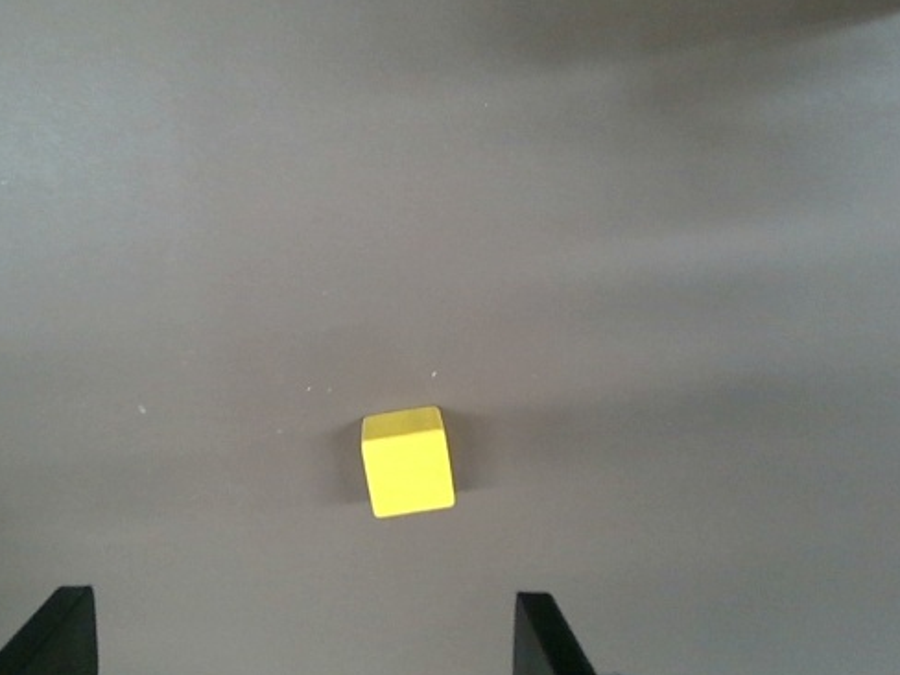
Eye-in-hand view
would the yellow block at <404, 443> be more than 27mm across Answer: Yep
